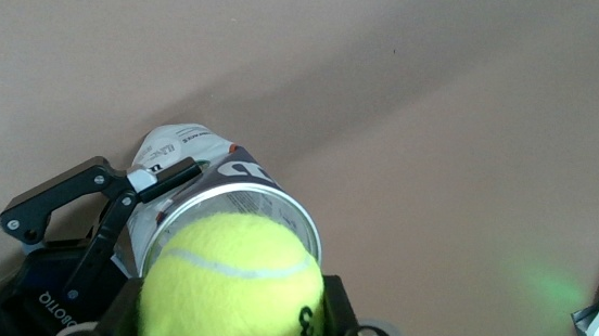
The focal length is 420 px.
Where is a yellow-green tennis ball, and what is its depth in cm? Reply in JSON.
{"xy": [231, 314], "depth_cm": 12.3}
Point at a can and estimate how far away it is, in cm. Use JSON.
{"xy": [233, 184], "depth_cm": 18.9}
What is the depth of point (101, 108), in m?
0.344
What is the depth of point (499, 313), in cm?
50.3
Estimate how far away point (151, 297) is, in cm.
13.6
